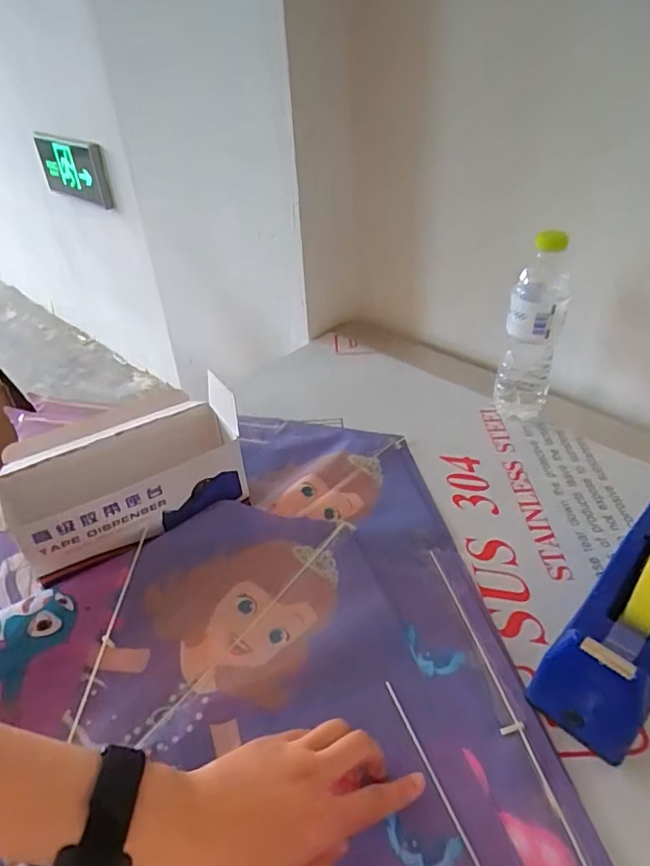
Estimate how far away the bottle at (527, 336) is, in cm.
62.1
